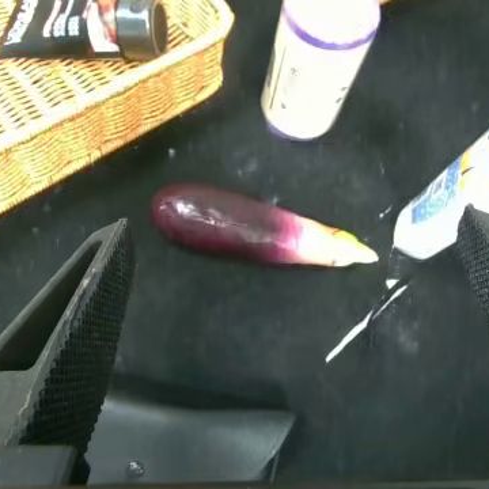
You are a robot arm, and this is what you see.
Q1. If you cut the photo vertically between the eggplant and the bottle near (328, 27), would the bottle near (328, 27) be on the right-hand piece?
A1. yes

Q2. Would denying that the bottle near (328, 27) is to the left of the eggplant be a mistake?
A2. no

